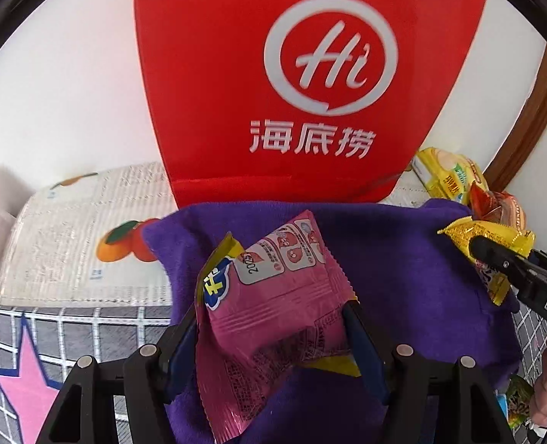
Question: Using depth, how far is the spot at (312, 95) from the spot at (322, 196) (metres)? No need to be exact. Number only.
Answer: 0.10

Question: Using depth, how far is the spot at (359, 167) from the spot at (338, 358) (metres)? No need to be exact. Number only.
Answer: 0.15

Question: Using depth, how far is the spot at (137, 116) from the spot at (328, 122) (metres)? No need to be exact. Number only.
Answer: 0.21

